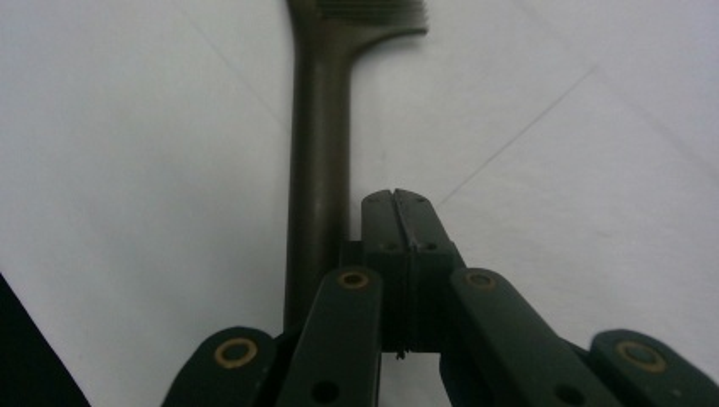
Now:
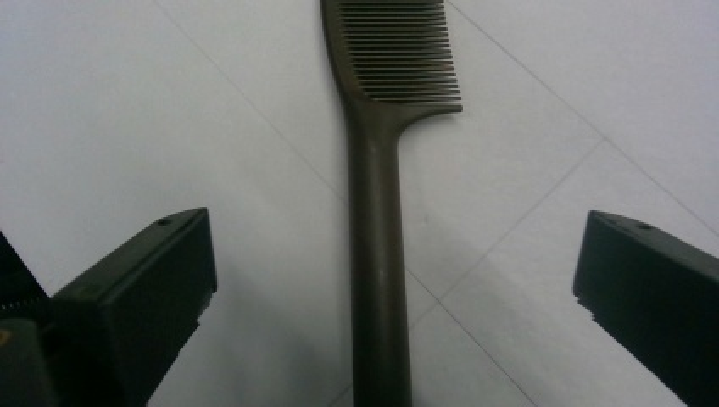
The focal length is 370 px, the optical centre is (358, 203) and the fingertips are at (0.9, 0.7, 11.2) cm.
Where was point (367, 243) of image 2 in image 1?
[305, 170]
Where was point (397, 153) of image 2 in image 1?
[350, 79]
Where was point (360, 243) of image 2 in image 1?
[299, 172]
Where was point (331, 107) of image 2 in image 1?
[284, 32]
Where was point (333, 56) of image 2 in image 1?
out of view
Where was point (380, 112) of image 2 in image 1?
[331, 31]
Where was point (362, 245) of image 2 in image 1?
[300, 173]
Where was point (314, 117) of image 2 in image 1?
[264, 43]
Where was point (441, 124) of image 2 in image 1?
[405, 52]
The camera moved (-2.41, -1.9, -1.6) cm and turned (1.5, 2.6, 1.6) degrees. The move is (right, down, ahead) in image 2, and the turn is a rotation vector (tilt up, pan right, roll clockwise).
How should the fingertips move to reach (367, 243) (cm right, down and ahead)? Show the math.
In image 1: (305, 170)
Lens distortion: small
With the camera's turn undone = (305, 170) rotated by (-1.5, -2.6, -1.6) degrees = (287, 181)
Disparity in x = 287 - 367 = -80 px
Pixels from centre = 287 - 358 = -71 px
Depth = (focal length * move right - pixels from centre * move ahead) / disparity = (370 * (-2.41) - (-71) * (-1.6)) / (-80) = (-891.7 - 113.6) / (-80) = -1005.3 / (-80) = 12.6 cm
Right of the camera = (x - centre x) * depth / focal length = (367 - 358) * 12.6 / 370 = 0.3 cm
Down from the camera = (y - centre y) * depth / focal length = (243 - 203) * 12.6 / 370 = 1.4 cm
From the fingertips = (right, down, depth) - fingertips = (0.3, 1.4, 12.6) - (0.9, 0.7, 11.2) = (-0.6, 0.7, 1.4) cm
Would closing now pinch that exact spot? maybe
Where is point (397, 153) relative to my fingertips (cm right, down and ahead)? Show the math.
In image 1: (350, 79)
Lens distortion: small
With the camera's turn undone = (350, 79) rotated by (-1.5, -2.6, -1.6) degrees = (330, 90)
Disparity in x = 330 - 397 = -67 px
Pixels from centre = 330 - 358 = -28 px
Depth = (focal length * move right - pixels from centre * move ahead) / disparity = (370 * (-2.41) - (-28) * (-1.6)) / (-67) = (-891.7 - 44.8) / (-67) = -936.5 / (-67) = 14.0 cm
Right of the camera = (x - centre x) * depth / focal length = (397 - 358) * 14.0 / 370 = 1.5 cm
Down from the camera = (y - centre y) * depth / focal length = (153 - 203) * 14.0 / 370 = -1.9 cm
From the fingertips = (right, down, depth) - fingertips = (1.5, -1.9, 14.0) - (0.9, 0.7, 11.2) = (0.6, -2.6, 2.8) cm
Would closing now pinch that exact spot? no
